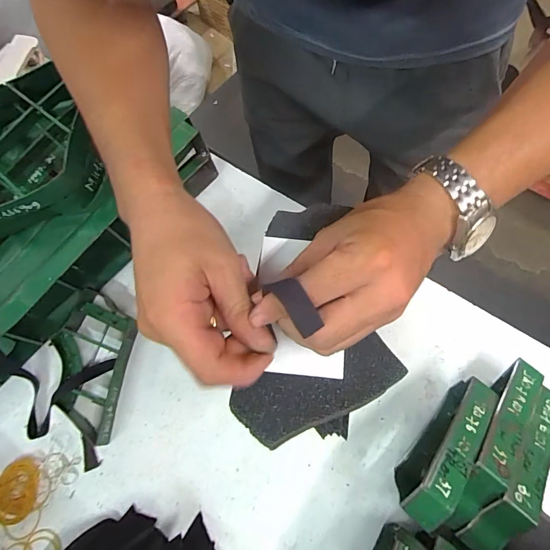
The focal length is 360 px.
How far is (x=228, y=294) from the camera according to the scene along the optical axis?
0.237 m

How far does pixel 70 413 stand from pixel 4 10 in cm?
117.1

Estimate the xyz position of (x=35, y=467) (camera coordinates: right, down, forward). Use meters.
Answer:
(-0.290, 0.232, 0.474)

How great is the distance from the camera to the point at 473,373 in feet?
1.510

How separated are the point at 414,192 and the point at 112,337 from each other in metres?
0.447

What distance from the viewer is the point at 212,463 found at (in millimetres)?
459

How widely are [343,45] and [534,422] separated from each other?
1.559 feet

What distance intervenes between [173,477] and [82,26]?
0.473 meters

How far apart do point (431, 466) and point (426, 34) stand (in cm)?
44.2

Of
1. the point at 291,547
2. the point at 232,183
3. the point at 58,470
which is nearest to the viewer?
the point at 291,547

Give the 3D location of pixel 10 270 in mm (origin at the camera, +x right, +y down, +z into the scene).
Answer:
(-356, -9, 509)

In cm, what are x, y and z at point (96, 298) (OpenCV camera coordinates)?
(-25.8, 3.2, 54.5)

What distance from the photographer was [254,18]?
462 millimetres

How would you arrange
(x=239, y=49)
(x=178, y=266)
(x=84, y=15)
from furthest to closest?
(x=239, y=49) → (x=84, y=15) → (x=178, y=266)

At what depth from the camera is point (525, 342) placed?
18.09 inches

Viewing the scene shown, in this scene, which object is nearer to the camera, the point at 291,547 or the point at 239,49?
the point at 291,547

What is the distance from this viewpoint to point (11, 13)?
102.9 centimetres

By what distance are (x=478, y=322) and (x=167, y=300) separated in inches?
16.84

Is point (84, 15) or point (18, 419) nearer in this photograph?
point (84, 15)

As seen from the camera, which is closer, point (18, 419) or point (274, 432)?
point (274, 432)

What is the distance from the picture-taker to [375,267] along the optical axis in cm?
19.6

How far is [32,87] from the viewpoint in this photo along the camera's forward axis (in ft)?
1.662

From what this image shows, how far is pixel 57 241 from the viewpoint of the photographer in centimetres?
49.6
